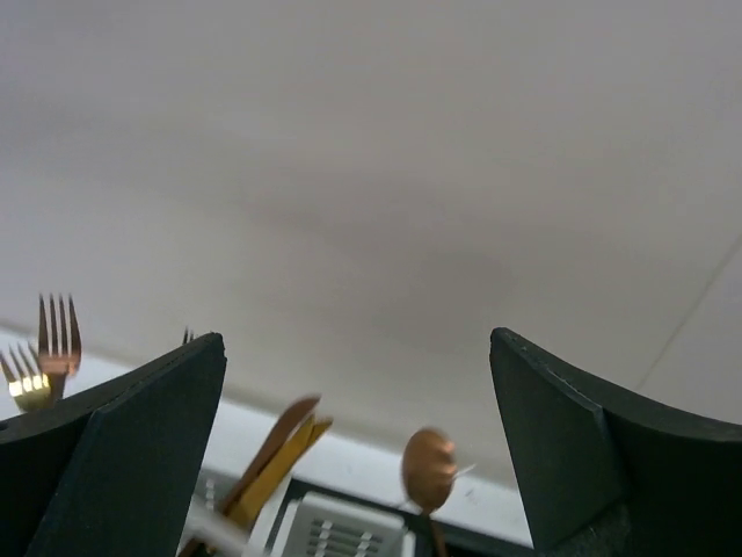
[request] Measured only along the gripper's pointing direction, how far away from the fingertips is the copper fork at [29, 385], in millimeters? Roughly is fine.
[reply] approximately 67 millimeters
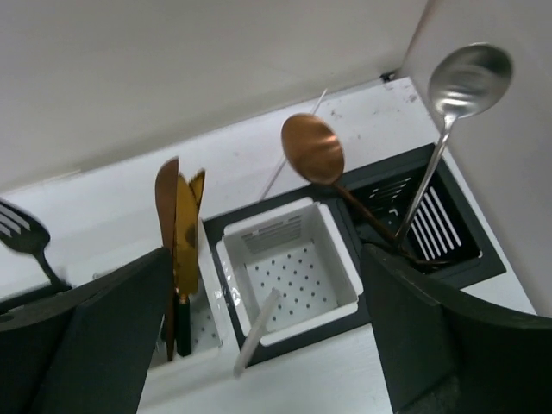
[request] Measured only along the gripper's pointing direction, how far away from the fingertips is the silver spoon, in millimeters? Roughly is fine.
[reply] approximately 118 millimeters
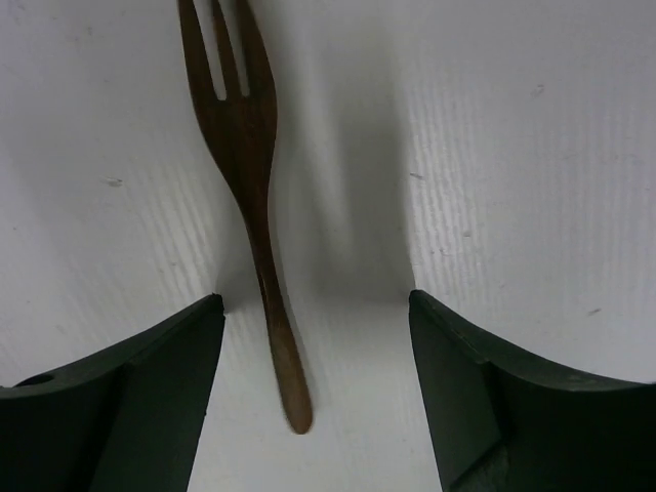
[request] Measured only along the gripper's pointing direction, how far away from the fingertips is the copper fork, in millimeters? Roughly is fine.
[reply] approximately 30 millimeters
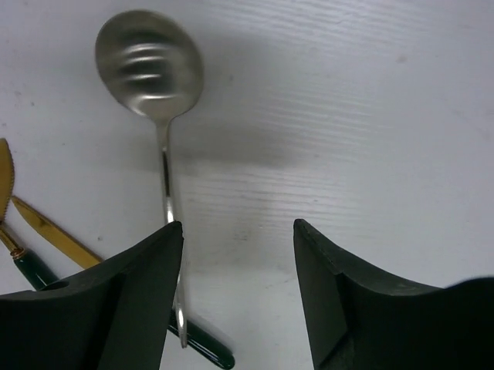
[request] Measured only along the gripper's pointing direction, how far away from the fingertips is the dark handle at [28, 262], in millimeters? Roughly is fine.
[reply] approximately 6 millimeters
